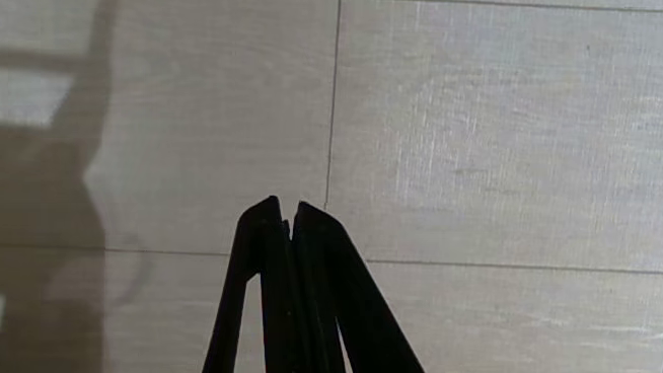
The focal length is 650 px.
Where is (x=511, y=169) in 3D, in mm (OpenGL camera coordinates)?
(135, 12, -529)

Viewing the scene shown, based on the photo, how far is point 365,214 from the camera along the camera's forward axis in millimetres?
515

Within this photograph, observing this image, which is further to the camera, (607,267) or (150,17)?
(607,267)

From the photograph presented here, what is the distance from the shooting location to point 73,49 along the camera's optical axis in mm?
472

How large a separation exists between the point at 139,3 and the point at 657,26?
386 mm

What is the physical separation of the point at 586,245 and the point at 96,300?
0.389 m

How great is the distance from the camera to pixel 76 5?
470 mm

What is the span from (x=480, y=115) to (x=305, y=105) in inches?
5.21

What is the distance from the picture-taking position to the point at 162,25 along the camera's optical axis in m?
0.480

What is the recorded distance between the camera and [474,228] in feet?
1.735

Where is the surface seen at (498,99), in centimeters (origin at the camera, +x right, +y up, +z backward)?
(12.2, 6.4, -52.2)

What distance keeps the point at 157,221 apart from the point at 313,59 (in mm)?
170

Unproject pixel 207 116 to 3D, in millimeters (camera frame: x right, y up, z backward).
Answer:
(-95, 53, -491)

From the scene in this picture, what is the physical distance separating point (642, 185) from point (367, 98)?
0.227 metres

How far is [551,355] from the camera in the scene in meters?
0.549

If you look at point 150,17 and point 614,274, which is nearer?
point 150,17

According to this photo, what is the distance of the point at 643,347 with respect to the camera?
22.12 inches

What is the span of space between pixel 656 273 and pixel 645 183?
73mm

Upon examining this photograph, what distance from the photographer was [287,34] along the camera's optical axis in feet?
1.621

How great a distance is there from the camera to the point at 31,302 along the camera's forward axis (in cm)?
48.2
